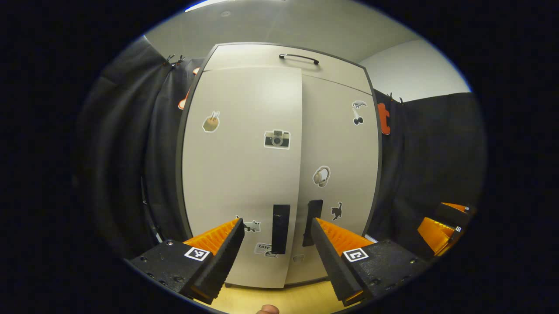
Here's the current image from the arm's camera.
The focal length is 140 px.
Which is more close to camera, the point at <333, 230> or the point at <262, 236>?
I'd say the point at <333, 230>.
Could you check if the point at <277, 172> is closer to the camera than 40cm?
yes
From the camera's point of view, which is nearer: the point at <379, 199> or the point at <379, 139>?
The point at <379, 139> is the nearer one.
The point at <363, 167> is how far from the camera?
29.0cm from the camera.
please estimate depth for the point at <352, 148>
I'd estimate 28.4cm.
